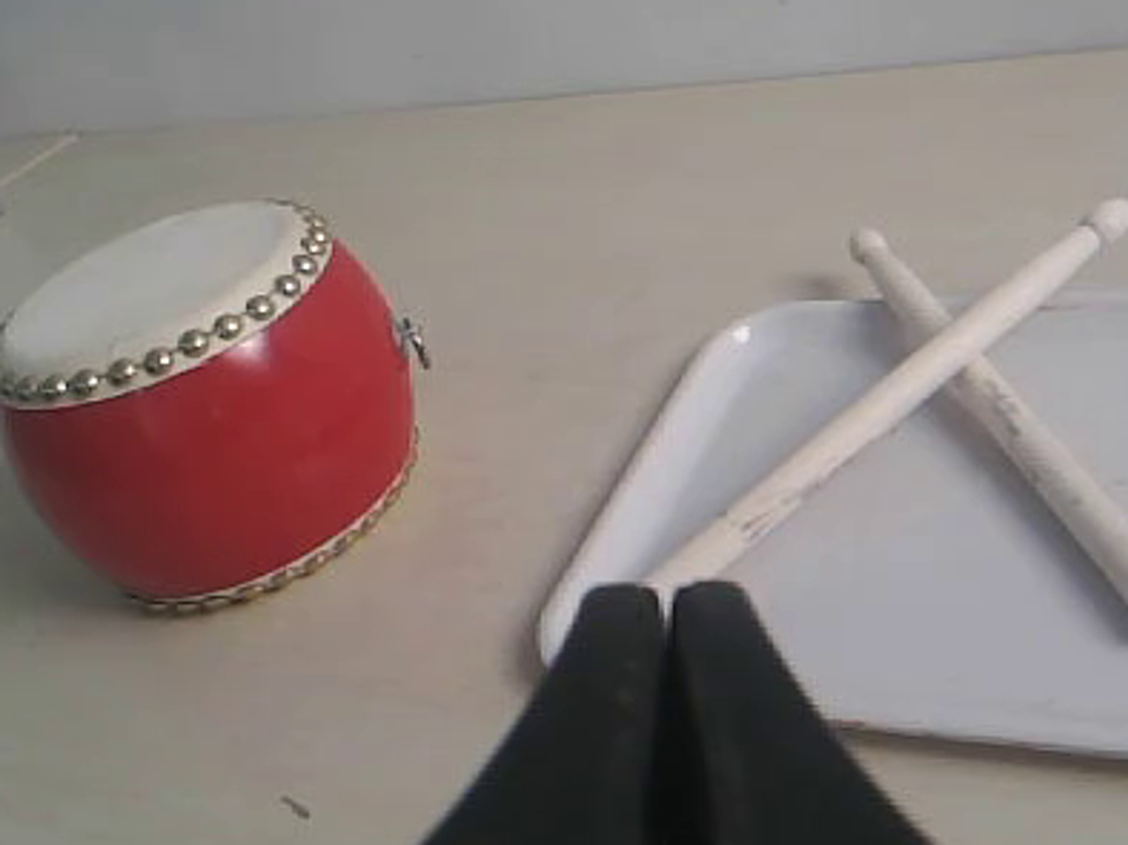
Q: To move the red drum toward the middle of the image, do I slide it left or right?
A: right
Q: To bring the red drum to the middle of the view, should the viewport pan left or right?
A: left
